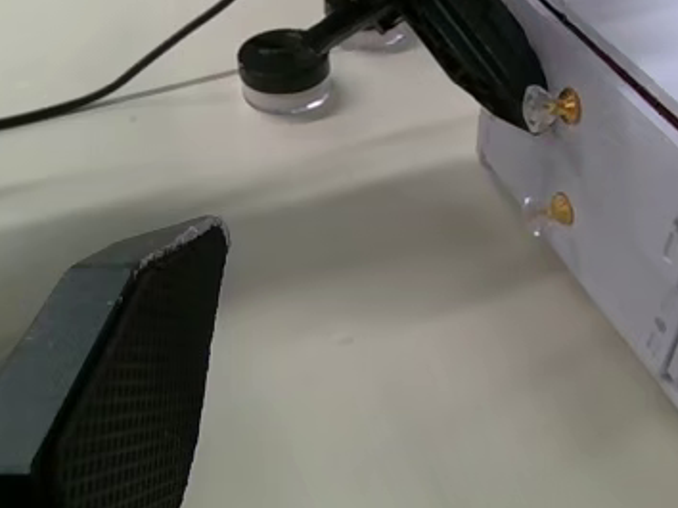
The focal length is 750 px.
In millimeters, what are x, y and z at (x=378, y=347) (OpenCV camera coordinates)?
(17, 37, 313)

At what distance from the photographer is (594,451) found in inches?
10.89

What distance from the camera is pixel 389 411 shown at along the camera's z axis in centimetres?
29.4

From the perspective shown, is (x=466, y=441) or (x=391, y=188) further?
(x=391, y=188)

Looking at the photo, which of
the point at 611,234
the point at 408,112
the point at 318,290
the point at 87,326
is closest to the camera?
the point at 87,326

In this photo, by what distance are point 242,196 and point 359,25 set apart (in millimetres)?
118

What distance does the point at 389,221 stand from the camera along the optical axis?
36.1cm

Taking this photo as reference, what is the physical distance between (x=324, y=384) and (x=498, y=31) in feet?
0.495

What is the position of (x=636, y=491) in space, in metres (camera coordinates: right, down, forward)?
(0.104, 0.083, 0.265)

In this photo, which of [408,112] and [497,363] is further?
[408,112]

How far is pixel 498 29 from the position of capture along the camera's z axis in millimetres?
272

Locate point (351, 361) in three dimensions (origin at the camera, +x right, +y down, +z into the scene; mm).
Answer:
(6, 42, 310)

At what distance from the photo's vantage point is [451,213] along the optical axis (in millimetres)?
362

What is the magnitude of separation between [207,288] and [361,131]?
0.324 meters

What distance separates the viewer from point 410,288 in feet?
1.090

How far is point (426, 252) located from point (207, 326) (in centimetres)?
25.8

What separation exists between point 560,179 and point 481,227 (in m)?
0.059

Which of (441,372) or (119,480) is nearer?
(119,480)

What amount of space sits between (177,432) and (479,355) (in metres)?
0.235

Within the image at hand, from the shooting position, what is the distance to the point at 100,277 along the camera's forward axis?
0.251 feet

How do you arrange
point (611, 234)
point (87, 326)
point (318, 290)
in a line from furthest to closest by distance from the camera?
1. point (318, 290)
2. point (611, 234)
3. point (87, 326)

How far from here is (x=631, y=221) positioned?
0.263 metres

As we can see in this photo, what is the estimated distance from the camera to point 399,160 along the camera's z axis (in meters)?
0.391
